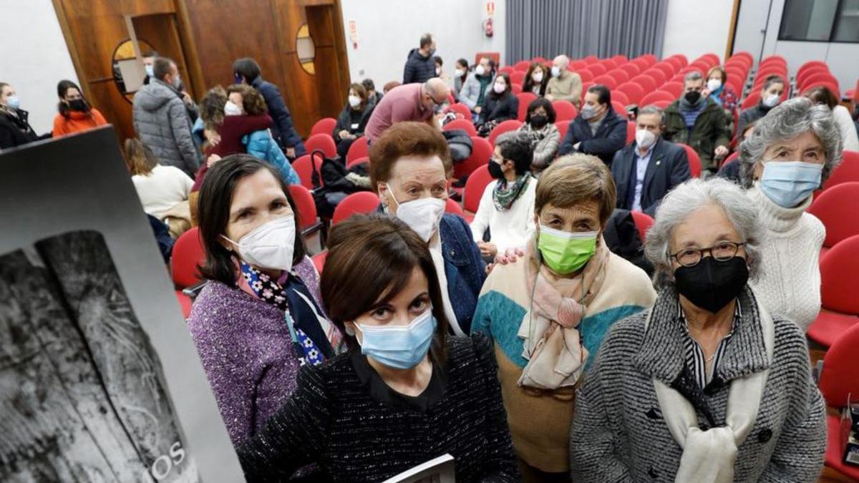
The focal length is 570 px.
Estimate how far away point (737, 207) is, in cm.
105.7
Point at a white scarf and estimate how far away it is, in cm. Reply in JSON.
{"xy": [721, 440], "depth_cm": 98.3}
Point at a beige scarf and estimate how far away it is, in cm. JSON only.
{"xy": [557, 323], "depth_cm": 127.4}
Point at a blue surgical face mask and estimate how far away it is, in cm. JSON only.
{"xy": [399, 341], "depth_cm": 91.9}
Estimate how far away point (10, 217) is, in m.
0.418
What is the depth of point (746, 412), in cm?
99.5
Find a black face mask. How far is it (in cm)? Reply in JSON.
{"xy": [712, 282], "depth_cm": 101.5}
